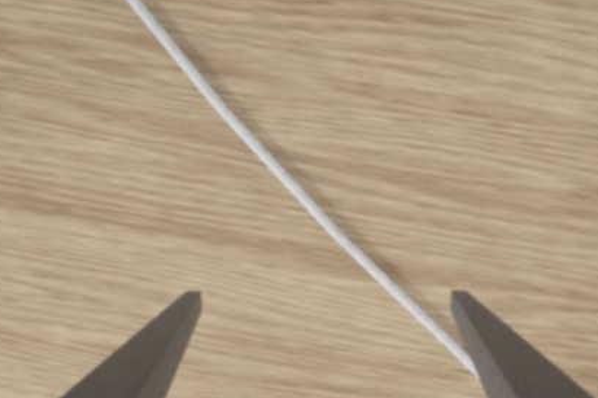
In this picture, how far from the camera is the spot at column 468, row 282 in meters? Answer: 0.381
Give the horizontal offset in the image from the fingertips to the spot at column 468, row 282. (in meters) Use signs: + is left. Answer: -0.083
